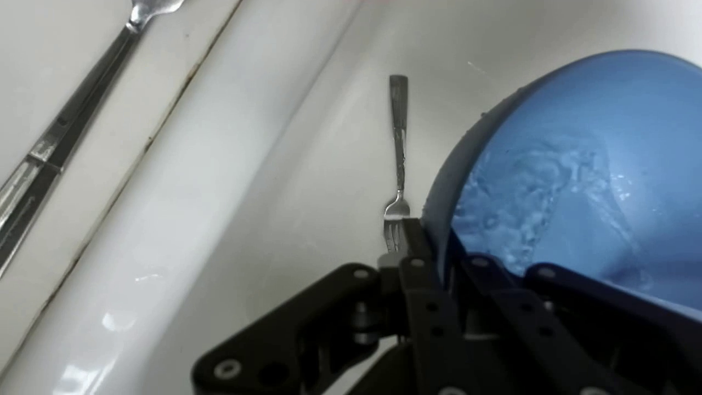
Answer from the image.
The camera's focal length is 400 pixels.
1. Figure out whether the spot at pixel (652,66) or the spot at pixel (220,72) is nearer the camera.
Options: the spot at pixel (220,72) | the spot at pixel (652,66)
the spot at pixel (652,66)
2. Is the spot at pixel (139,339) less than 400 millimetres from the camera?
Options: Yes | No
Yes
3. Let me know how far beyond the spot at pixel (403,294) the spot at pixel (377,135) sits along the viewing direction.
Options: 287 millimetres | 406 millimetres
287 millimetres
